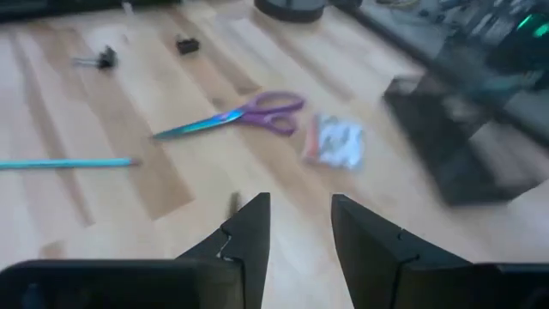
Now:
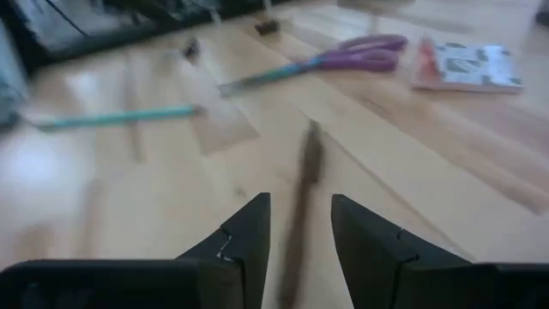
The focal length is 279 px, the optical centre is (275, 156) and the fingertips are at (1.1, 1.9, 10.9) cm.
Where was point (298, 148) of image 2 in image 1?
[226, 212]
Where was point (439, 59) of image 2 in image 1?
[322, 137]
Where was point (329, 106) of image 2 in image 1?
[246, 169]
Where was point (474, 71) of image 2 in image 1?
[341, 150]
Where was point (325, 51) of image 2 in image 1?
[243, 105]
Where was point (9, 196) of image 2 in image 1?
out of view
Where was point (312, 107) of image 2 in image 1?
[233, 169]
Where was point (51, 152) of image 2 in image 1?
out of view
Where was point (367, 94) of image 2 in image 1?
[272, 161]
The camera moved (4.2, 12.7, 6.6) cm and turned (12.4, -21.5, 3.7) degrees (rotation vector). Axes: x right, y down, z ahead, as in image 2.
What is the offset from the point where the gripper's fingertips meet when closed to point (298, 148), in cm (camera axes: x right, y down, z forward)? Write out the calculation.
In image 1: (226, 212)
Lens distortion: small
Corrected for the turn = (226, 212) rotated by (-12.4, 21.5, -3.7) degrees = (339, 280)
Disparity in y = 280 - 148 = 132 px
Pixels from centre = 280 - 156 = 124 px
Depth = (focal length * move down - pixels from centre * move ahead) / disparity = (279 * 12.7 - 124 * 6.6) / 132 = (3543.3 - 818.4) / 132 = 2724.9 / 132 = 20.6 cm
Right of the camera = (x - centre x) * depth / focal length = (298 - 275) * 20.6 / 279 = 1.7 cm
Down from the camera = (y - centre y) * depth / focal length = (148 - 156) * 20.6 / 279 = -0.6 cm
From the fingertips = (right, down, depth) - fingertips = (1.7, -0.6, 20.6) - (1.1, 1.9, 10.9) = (0.6, -2.5, 9.7) cm
Would the fingertips close on that exact spot? no
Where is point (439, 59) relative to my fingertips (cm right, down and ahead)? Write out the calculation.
In image 1: (322, 137)
Lens distortion: small
Corrected for the turn = (322, 137) rotated by (-12.4, 21.5, -3.7) degrees = (445, 193)
Disparity in y = 193 - 59 = 134 px
Pixels from centre = 193 - 156 = 37 px
Depth = (focal length * move down - pixels from centre * move ahead) / disparity = (279 * 12.7 - 37 * 6.6) / 134 = (3543.3 - 244.2) / 134 = 3299.1 / 134 = 24.6 cm
Right of the camera = (x - centre x) * depth / focal length = (439 - 275) * 24.6 / 279 = 14.5 cm
Down from the camera = (y - centre y) * depth / focal length = (59 - 156) * 24.6 / 279 = -8.6 cm
From the fingertips = (right, down, depth) - fingertips = (14.5, -8.6, 24.6) - (1.1, 1.9, 10.9) = (13.4, -10.5, 13.7) cm
Would the fingertips close on that exact spot? no
